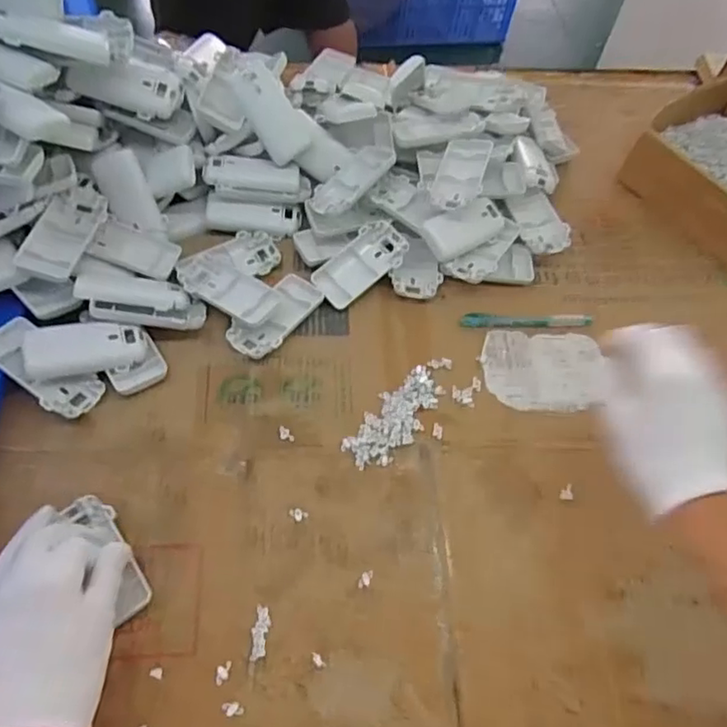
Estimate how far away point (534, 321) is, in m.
0.59
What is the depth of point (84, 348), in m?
0.51
